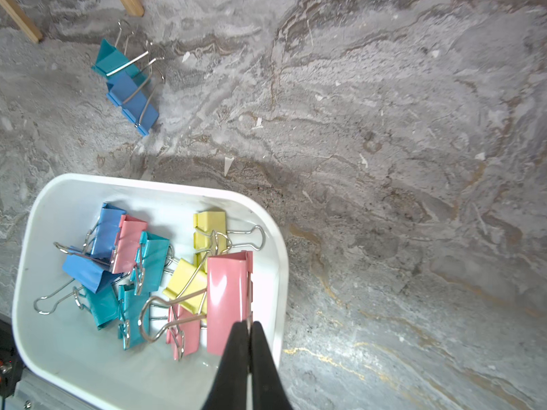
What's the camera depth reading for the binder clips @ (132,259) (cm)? 22.1
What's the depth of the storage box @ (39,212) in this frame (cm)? 19.3
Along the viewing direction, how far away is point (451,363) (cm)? 18.5
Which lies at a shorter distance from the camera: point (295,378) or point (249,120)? point (295,378)
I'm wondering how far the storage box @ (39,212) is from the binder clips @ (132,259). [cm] 9.2
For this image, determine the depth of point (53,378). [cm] 17.2
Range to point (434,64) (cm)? 20.4
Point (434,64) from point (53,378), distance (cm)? 39.7
